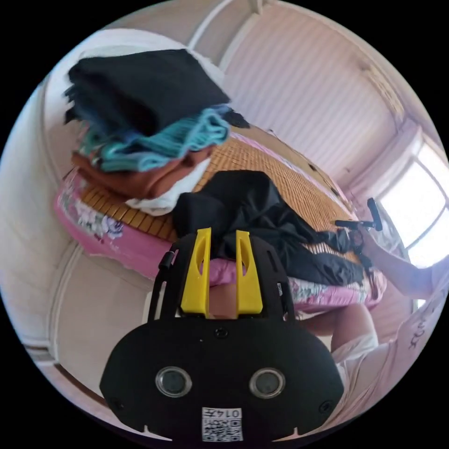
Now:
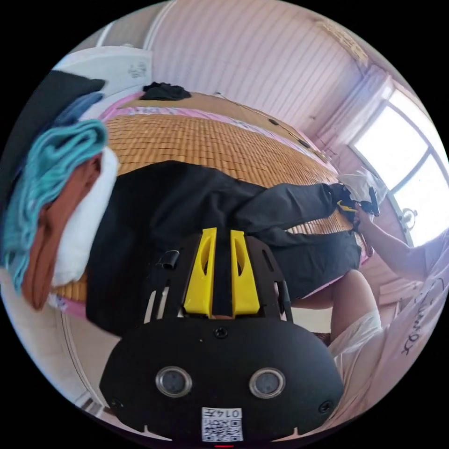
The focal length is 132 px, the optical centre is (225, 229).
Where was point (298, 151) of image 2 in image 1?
[329, 197]
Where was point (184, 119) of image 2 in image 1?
[246, 146]
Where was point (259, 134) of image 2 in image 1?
[300, 174]
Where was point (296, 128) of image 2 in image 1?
[331, 177]
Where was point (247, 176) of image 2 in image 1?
[289, 203]
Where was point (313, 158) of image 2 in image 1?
[340, 206]
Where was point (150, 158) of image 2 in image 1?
[225, 166]
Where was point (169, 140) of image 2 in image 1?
[238, 158]
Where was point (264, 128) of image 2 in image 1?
[304, 171]
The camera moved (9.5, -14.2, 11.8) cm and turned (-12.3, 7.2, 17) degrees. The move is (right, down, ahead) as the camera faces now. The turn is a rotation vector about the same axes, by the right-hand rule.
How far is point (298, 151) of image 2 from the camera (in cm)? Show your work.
Same point in image 1: (329, 197)
Lens distortion: too large to triangulate
Depth ≈ 102.1 cm
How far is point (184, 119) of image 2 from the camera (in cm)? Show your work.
Same point in image 1: (246, 146)
Lens distortion: too large to triangulate
Depth ≈ 63.2 cm
